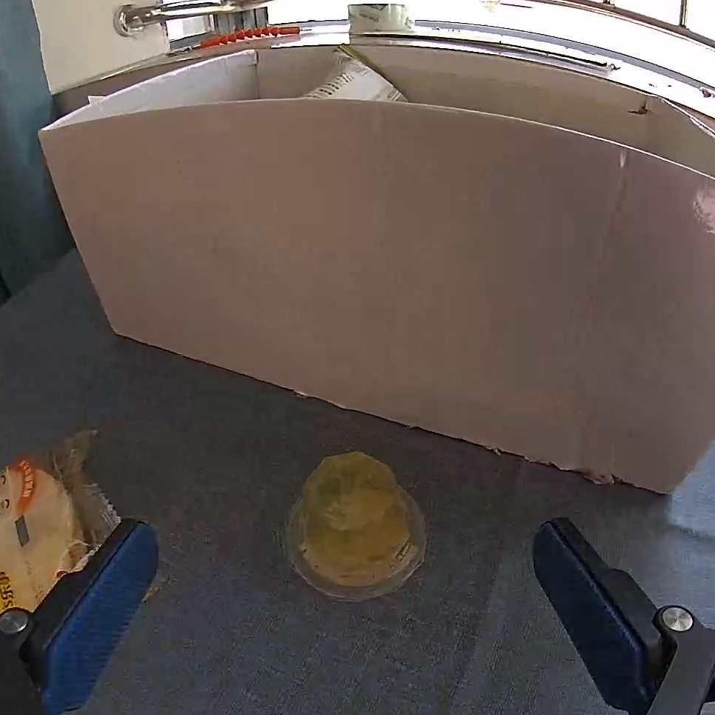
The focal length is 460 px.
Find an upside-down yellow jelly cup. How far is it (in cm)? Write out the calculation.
Pixel: (357, 526)
Edge pixels: (299, 570), (404, 489)
Span in the image = √((404 - 299)² + (570 - 489)²) = 133 px
Actual span ≈ 4.5 cm
Depth = focal length × actual span / span in the image = 460 × 4.5 / 133 = 15.6 cm
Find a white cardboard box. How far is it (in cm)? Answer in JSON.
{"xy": [424, 274], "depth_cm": 12.3}
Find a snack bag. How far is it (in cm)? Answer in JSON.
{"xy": [357, 81], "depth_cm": 20.4}
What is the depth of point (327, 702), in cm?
11.0
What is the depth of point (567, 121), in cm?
21.8
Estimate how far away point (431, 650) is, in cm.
12.0
